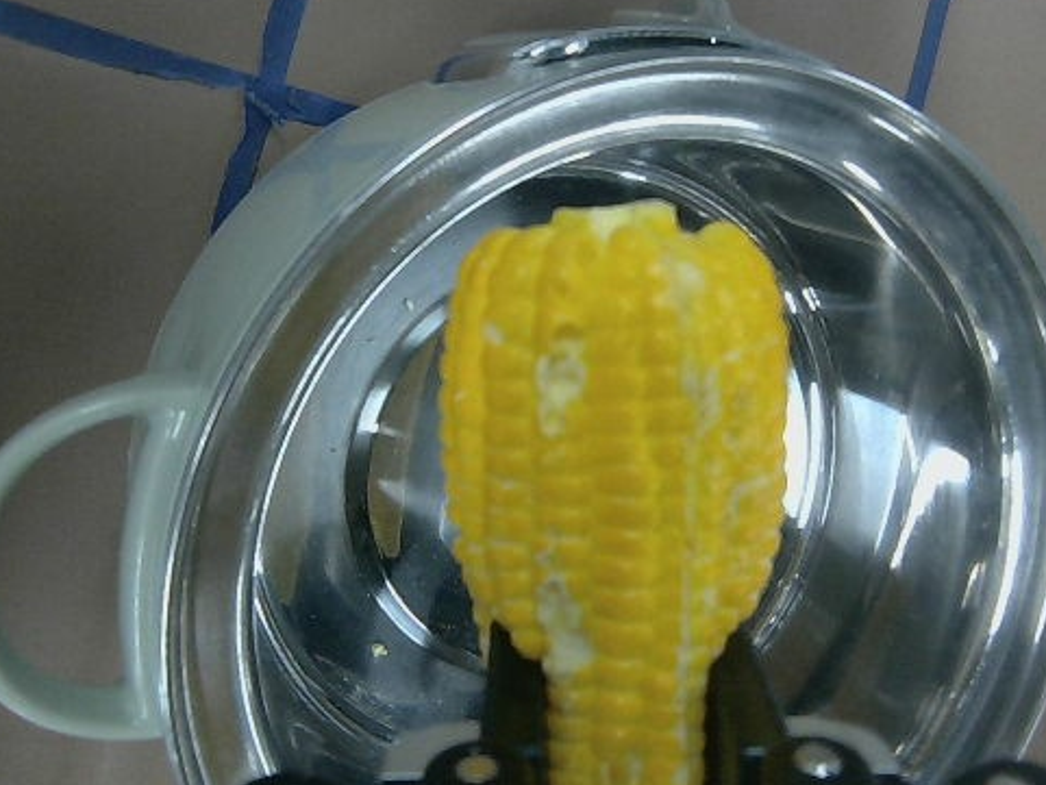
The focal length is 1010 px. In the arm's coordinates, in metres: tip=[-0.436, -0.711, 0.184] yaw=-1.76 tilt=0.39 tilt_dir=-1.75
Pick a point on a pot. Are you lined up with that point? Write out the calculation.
Pot: pixel (901, 662)
Going straight down, the gripper lands at: (614, 681)
Offset right in the picture ≈ 0.138 m
Offset up in the picture ≈ -0.063 m
Picture right, in the arm's axes = (cos(yaw), sin(yaw)) = (cos(-1.76), sin(-1.76)) = (-0.188, -0.982)
Picture up, in the arm's axes = (-sin(yaw), cos(yaw)) = (0.982, -0.188)
Move = offset right * picture right + offset up * picture up = 0.138 * (-0.188, -0.982) + (-0.063) * (0.982, -0.188) = (-0.088, -0.124) m
Target = tip + move = (-0.436, -0.711) + (-0.088, -0.124) = (-0.524, -0.835) m
Distance to move = sqrt((-0.088)^2 + (-0.124)^2) = 0.152 m
Lined up (within 0.02 m)? 0.152 >= 0.02, so no
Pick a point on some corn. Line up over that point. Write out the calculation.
Corn: pixel (614, 392)
Going straight down, the gripper lands at: (614, 681)
Offset right in the picture ≈ -0.009 m
Offset up in the picture ≈ 0.050 m
Picture right, in the arm's axes = (cos(yaw), sin(yaw)) = (cos(-1.76), sin(-1.76)) = (-0.188, -0.982)
Picture up, in the arm's axes = (-sin(yaw), cos(yaw)) = (0.982, -0.188)
Move = offset right * picture right + offset up * picture up = -0.009 * (-0.188, -0.982) + 0.050 * (0.982, -0.188) = (0.051, -0.001) m
Target = tip + move = (-0.436, -0.711) + (0.051, -0.001) = (-0.385, -0.712) m
Distance to move = sqrt(0.051^2 + (-0.001)^2) = 0.051 m
Lined up before the move (within 0.02 m)? 0.051 >= 0.02, so no
